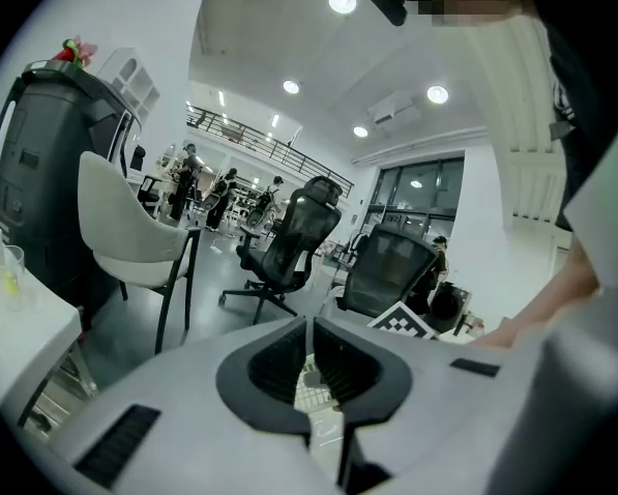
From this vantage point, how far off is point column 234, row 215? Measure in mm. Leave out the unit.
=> 5163
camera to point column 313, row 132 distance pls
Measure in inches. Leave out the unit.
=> 216.7
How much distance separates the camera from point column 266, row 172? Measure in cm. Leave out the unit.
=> 539.5
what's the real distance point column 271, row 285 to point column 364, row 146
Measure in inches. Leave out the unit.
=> 280.2
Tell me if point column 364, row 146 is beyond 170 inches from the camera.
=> Yes.
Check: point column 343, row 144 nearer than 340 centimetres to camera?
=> No.
